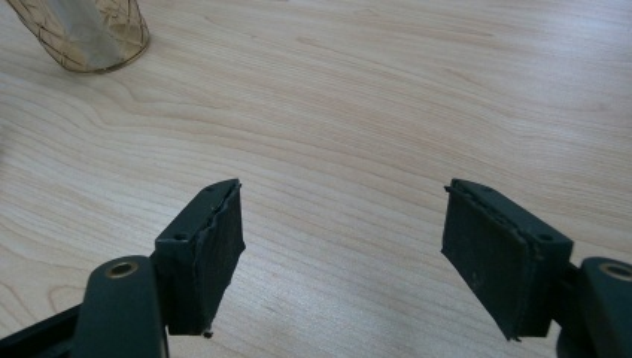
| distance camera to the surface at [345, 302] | 0.138 meters |
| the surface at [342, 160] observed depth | 0.183 meters |
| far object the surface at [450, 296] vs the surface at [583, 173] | The surface at [583, 173] |
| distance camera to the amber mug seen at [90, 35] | 0.219 meters |
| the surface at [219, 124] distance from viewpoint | 0.203 meters |
